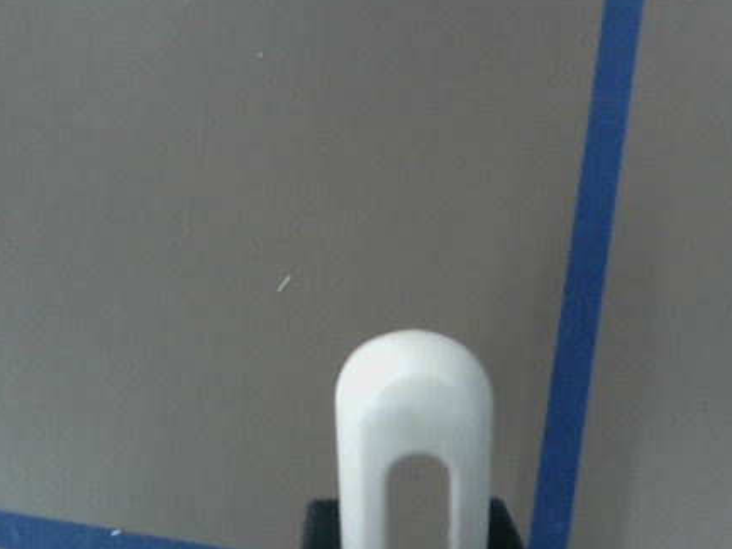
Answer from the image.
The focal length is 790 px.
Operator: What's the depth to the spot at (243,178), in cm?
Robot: Roughly 20.4 centimetres
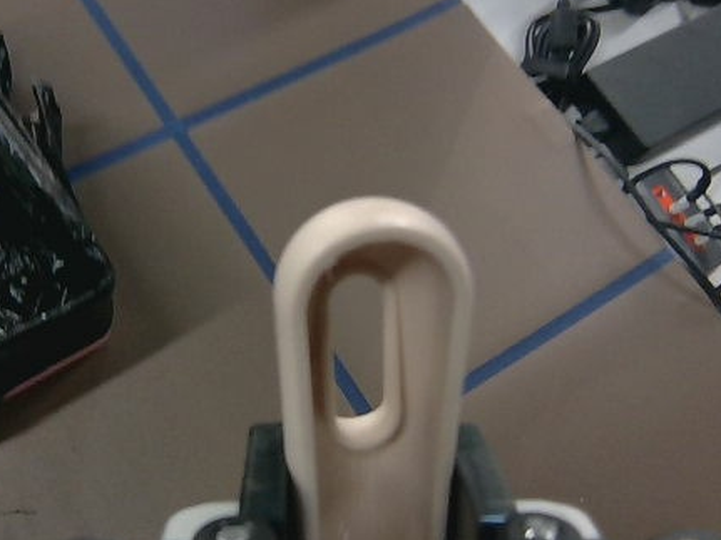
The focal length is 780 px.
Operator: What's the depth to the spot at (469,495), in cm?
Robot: Roughly 13.2 centimetres
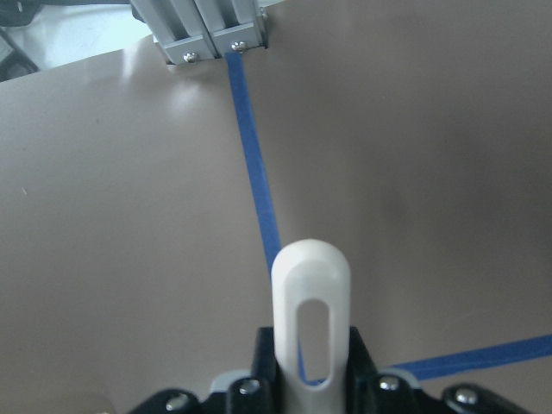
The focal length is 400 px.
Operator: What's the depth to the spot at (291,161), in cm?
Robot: Roughly 24.7 centimetres
